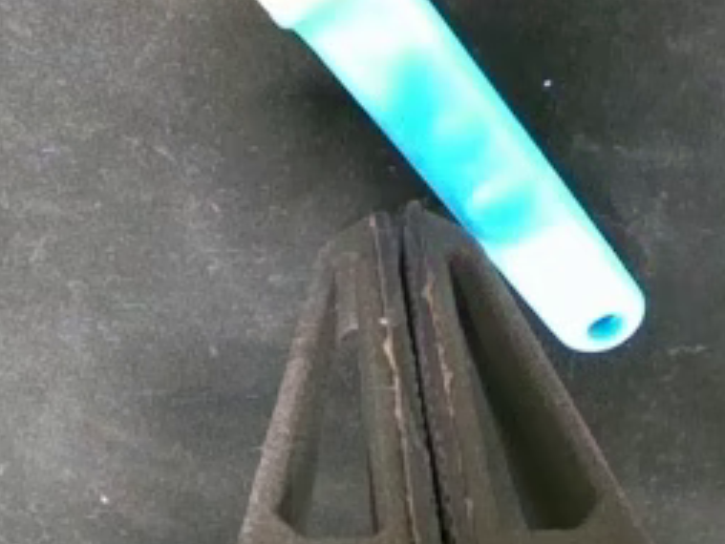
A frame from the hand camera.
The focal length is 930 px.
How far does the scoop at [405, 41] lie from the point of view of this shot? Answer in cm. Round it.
Around 11 centimetres.
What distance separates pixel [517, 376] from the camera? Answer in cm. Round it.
Around 10 centimetres.
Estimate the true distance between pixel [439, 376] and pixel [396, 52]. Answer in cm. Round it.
Around 4 centimetres.
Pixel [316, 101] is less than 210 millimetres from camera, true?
Yes.
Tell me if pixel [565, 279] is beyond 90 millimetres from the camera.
Yes.
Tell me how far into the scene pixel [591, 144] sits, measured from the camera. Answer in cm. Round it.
Around 13 centimetres.
